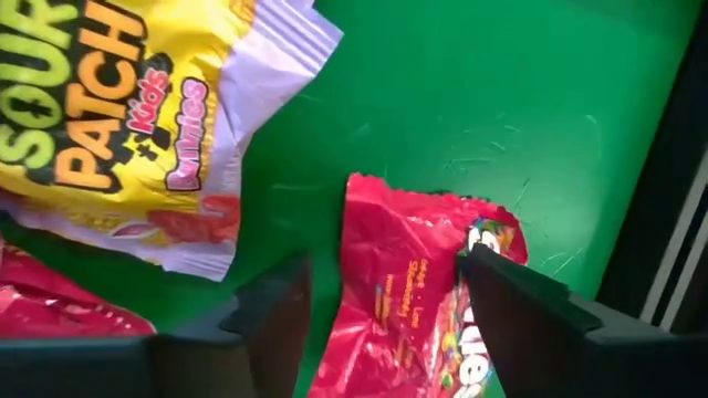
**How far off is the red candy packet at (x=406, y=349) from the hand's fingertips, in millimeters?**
roughly 26 mm

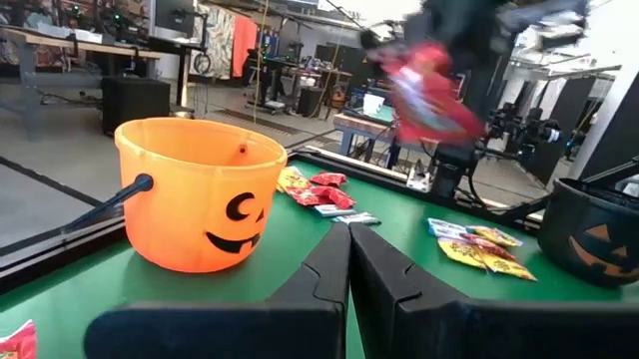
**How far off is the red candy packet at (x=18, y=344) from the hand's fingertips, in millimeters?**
roughly 244 mm

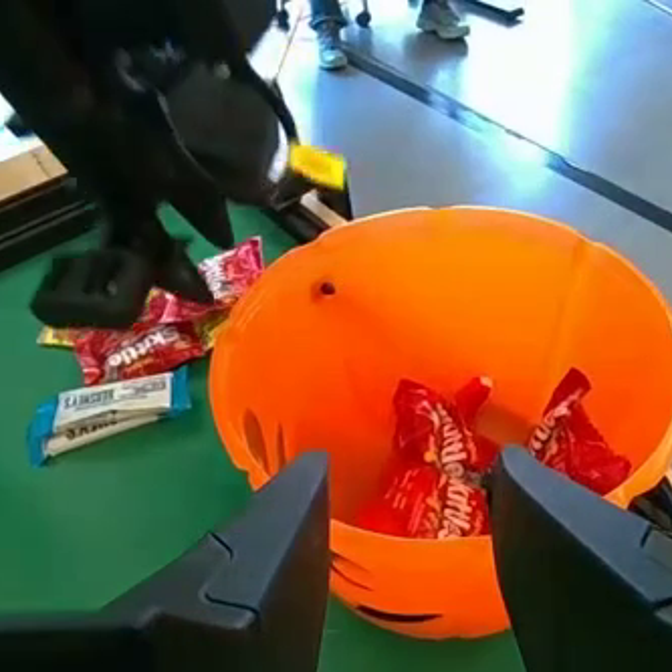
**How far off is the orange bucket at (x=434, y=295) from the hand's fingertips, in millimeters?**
roughly 231 mm

